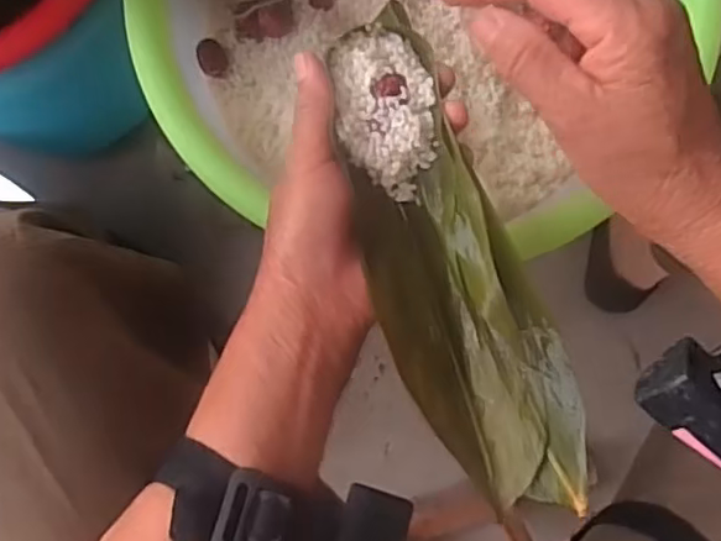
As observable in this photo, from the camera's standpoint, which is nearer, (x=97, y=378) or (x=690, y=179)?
(x=690, y=179)

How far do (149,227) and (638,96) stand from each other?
609 millimetres

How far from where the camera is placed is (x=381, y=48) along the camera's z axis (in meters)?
0.362

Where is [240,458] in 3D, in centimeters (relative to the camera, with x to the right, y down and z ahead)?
(-5.0, 7.8, 31.4)

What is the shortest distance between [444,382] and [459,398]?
0.011m

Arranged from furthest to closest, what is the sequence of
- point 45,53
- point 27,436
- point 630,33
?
point 45,53 > point 27,436 > point 630,33

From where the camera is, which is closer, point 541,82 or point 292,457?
point 541,82

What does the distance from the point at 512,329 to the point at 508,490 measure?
0.073m

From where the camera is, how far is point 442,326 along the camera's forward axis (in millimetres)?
359

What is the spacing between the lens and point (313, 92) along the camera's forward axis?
0.357 meters

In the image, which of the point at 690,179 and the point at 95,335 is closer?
the point at 690,179

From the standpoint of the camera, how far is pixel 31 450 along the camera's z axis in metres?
0.320

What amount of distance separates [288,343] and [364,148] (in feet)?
0.334

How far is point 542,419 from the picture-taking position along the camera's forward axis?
1.118ft

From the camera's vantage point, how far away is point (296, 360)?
33.4 cm

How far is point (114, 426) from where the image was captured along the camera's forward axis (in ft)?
1.089

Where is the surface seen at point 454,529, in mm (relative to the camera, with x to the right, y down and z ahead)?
(97, 268, 788)

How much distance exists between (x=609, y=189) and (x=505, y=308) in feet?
0.237

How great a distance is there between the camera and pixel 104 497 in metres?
0.328

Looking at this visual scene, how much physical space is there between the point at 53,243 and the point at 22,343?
0.157ft

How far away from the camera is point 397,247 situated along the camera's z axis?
364 millimetres

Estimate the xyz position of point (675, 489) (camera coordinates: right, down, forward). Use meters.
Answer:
(0.172, 0.120, 0.416)

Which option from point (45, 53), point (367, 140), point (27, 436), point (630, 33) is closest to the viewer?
point (630, 33)
